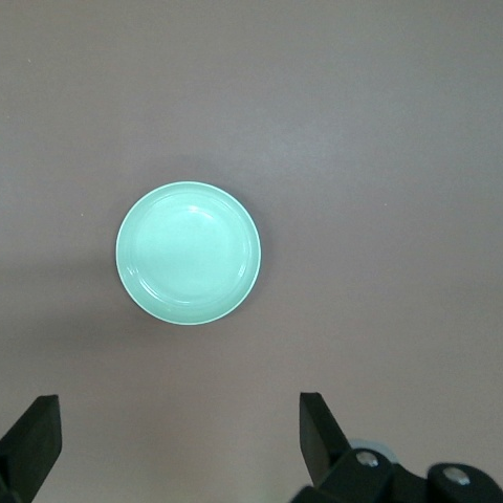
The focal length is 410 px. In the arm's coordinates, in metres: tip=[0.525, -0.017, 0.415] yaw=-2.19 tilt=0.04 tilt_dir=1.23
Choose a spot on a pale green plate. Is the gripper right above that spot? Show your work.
Pale green plate: pixel (187, 253)
Spot straight below the gripper: (206, 258)
Error right in the picture ~ -0.027 m
Error up in the picture ~ 0.007 m
Picture right, in the arm's axes = (cos(yaw), sin(yaw)) = (cos(-2.19), sin(-2.19)) = (-0.580, -0.814)
Picture up, in the arm's axes = (-sin(yaw), cos(yaw)) = (0.814, -0.580)
Move = error right * picture right + error up * picture up = -0.027 * (-0.580, -0.814) + 0.007 * (0.814, -0.580) = (0.021, 0.018) m
Goal = tip + move = (0.525, -0.017) + (0.021, 0.018) = (0.546, 0.001) m
Distance to move = sqrt(0.021**2 + 0.018**2) = 0.028 m
Lined up (within 0.02 m)? 0.028 >= 0.02, so no
